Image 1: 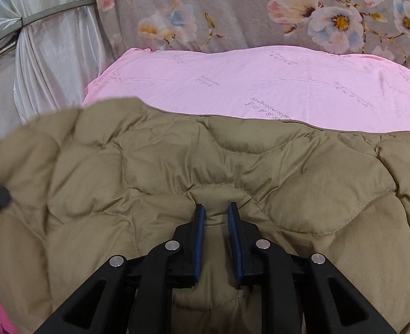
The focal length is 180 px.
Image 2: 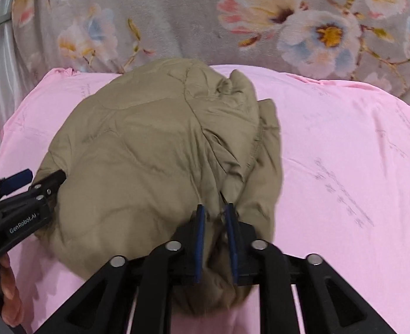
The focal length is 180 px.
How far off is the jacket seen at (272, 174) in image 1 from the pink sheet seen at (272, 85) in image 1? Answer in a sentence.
The pink sheet seen at (272, 85) in image 1 and the jacket seen at (272, 174) in image 1 are 0.295 metres apart.

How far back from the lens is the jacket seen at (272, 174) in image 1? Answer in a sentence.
Looking through the camera, the jacket seen at (272, 174) in image 1 is about 0.119 metres away.

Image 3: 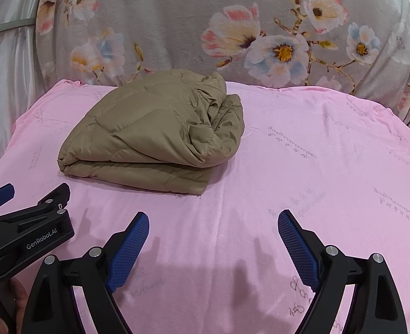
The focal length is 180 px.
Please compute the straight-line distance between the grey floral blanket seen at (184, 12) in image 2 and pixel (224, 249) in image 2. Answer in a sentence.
Measured in 3D, the distance from the grey floral blanket seen at (184, 12) in image 2 to pixel (224, 249) in image 2 is 0.437 metres.

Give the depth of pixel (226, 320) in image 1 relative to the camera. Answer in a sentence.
In camera coordinates, pixel (226, 320) in image 1 has a depth of 0.068 metres.

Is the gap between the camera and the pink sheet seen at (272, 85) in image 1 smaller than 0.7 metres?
Yes

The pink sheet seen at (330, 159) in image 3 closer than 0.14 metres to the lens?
No

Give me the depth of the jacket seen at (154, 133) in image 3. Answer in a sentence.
The distance from the camera to the jacket seen at (154, 133) in image 3 comes out to 0.182 metres.

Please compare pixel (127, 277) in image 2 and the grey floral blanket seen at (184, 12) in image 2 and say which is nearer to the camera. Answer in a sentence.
From the camera's viewpoint, the closer of pixel (127, 277) in image 2 and the grey floral blanket seen at (184, 12) in image 2 is pixel (127, 277) in image 2.

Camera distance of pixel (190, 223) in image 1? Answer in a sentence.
The distance from the camera to pixel (190, 223) in image 1 is 0.095 metres.

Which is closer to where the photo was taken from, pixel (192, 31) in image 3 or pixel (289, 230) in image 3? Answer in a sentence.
Between pixel (192, 31) in image 3 and pixel (289, 230) in image 3, the one closer to the camera is pixel (289, 230) in image 3.

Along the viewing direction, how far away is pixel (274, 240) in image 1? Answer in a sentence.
Pixel (274, 240) in image 1 sits 0.092 metres from the camera.

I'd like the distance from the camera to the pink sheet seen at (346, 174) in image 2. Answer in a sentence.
The estimated depth of the pink sheet seen at (346, 174) in image 2 from the camera is 0.186 metres.

